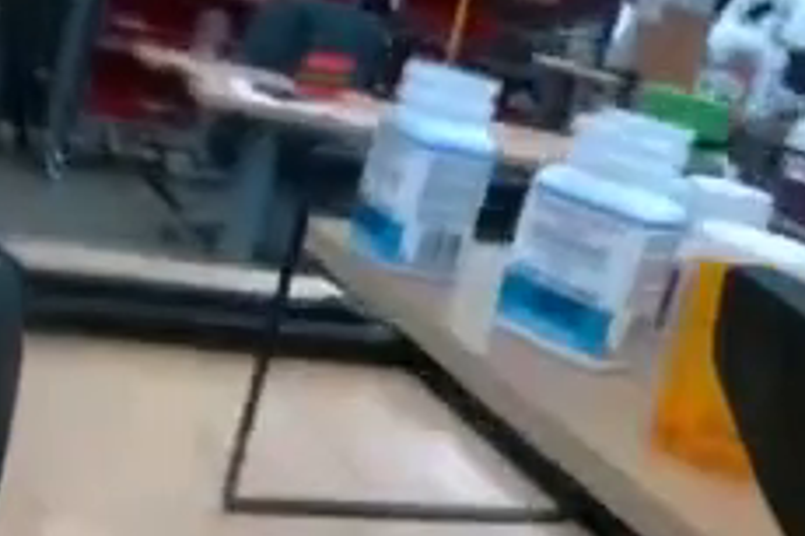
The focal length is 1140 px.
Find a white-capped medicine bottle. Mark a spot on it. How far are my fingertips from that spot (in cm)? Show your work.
Where the fingertips would meet: pixel (367, 308), depth: about 10.9 cm
White-capped medicine bottle: pixel (428, 173), depth: about 44.9 cm
Ahead = object depth - fingertip depth = 44.9 - 10.9 = 34.0 cm
Right of the fingertips: about 5.7 cm
Down from the fingertips: about 0.4 cm
Straight-line distance = sqrt(ahead^2 + right^2 + down^2) = sqrt(34.0^2 + 5.7^2 + 0.4^2) = 34.5 cm
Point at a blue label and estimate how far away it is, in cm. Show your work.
Position in the image: (544, 313)
Opposite edges: (503, 293), (608, 341)
Apparent span = sqrt((608 - 503)^2 + (341 - 293)^2) = 115 px
Physical span: about 4.0 cm
Distance from the camera = focal length * physical span / apparent span = 1140 * 4.0 / 115 = 39.7 cm
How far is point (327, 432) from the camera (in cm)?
64.6
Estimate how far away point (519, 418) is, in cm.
34.8
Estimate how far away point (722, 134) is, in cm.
50.8
